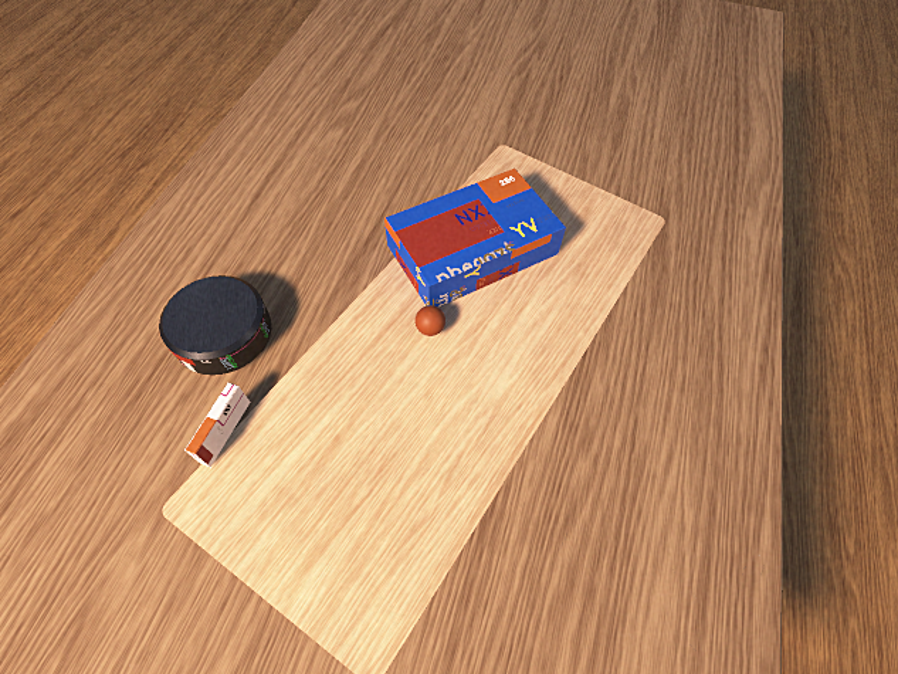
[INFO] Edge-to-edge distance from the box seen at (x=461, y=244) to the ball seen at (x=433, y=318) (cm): 0.5
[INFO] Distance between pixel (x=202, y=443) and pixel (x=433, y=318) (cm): 20.4
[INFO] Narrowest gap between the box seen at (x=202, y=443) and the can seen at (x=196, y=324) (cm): 2.6
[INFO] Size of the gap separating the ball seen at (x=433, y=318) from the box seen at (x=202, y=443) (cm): 15.2
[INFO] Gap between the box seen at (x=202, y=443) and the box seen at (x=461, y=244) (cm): 17.4
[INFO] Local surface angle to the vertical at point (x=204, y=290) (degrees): 90
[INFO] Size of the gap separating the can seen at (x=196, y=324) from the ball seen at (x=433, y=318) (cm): 12.8
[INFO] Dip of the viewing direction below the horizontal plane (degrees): 59
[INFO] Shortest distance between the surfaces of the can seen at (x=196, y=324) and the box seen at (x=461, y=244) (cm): 13.0
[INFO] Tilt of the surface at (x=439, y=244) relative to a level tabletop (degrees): 0
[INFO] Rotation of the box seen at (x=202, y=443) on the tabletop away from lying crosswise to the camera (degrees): 70
